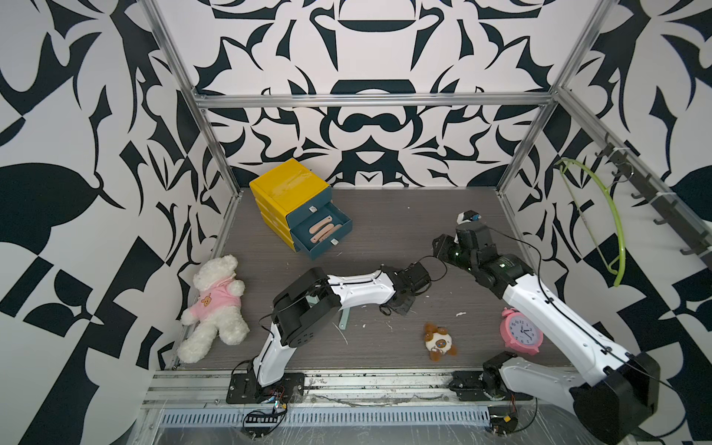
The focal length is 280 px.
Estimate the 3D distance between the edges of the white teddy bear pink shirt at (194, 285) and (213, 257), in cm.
9.5
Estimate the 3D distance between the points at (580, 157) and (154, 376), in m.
1.380
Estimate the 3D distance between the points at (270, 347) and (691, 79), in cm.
100.6
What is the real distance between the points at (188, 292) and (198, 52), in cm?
76.0
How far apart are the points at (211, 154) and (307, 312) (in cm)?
86.2
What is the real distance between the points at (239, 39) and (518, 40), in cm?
81.4
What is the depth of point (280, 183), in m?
0.941
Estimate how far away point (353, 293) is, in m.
0.543
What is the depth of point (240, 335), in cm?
74.2
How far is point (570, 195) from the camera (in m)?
0.853
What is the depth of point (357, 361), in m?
0.803
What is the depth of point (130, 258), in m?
0.703
